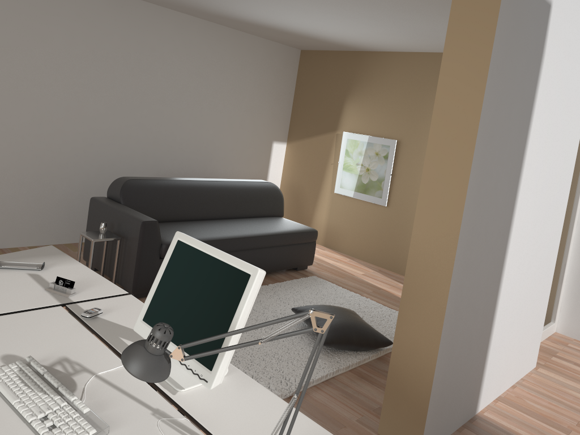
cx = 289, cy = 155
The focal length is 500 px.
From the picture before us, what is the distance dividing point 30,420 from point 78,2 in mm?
4369

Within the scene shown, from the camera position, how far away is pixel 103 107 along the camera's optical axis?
519 cm

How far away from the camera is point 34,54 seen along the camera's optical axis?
4637mm

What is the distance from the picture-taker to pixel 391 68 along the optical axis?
6.12 m

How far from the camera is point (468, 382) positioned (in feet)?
9.38

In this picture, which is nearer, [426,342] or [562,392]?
[426,342]

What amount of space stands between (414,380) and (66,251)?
369 centimetres

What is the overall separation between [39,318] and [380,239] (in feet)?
15.3

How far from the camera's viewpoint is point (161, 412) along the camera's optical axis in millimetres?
1468

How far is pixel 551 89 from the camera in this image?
3.10 m

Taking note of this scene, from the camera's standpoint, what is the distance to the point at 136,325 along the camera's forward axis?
70.9 inches

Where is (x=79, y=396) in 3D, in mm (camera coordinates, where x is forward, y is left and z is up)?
(1487, 628, -717)

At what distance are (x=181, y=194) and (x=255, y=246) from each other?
89 centimetres

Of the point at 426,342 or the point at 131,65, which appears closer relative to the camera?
the point at 426,342

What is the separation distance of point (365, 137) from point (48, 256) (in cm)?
434

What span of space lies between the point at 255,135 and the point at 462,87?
14.8 feet

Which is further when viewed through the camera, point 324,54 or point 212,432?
point 324,54

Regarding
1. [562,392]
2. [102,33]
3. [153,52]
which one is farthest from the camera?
[153,52]

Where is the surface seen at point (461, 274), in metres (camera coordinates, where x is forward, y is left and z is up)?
(2.54, -0.87, -0.61)

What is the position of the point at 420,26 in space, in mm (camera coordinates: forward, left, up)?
(4545, -1190, 1181)

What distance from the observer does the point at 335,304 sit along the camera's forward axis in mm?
4472

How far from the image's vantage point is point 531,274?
11.2 ft

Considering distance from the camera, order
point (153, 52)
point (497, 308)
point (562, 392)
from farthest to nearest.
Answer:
1. point (153, 52)
2. point (562, 392)
3. point (497, 308)
